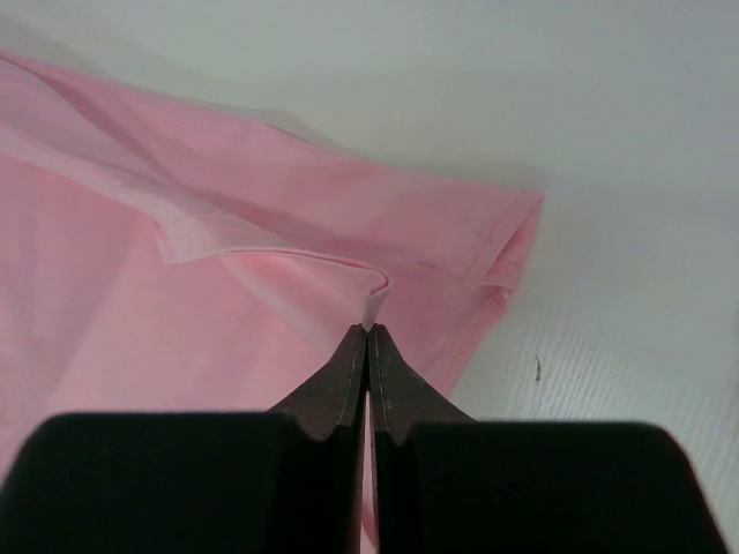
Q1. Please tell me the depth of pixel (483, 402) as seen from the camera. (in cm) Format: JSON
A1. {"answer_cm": 26.2}

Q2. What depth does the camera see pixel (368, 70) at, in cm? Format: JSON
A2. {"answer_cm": 28.7}

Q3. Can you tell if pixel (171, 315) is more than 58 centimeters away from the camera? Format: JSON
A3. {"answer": false}

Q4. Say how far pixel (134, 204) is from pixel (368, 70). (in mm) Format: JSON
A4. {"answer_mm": 188}

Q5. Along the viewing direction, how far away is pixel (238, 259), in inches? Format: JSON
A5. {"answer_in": 11.6}

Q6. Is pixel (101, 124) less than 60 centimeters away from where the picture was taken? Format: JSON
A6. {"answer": true}

